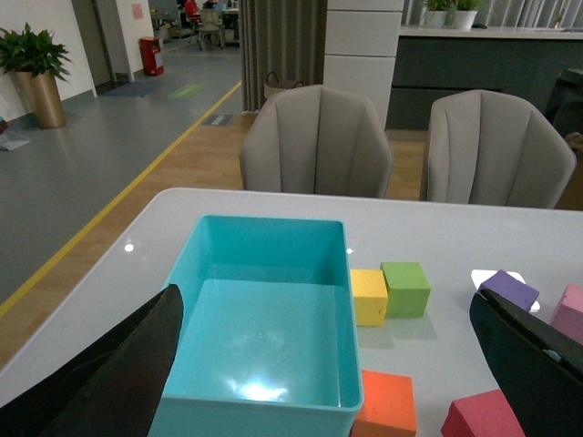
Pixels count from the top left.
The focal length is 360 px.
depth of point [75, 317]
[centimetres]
55.6cm.

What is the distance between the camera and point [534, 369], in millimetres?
78mm.

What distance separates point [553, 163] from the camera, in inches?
37.9in.

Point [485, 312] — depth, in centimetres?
9.4cm.

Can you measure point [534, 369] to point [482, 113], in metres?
1.074m.

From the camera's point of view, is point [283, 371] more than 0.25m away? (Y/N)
Y.

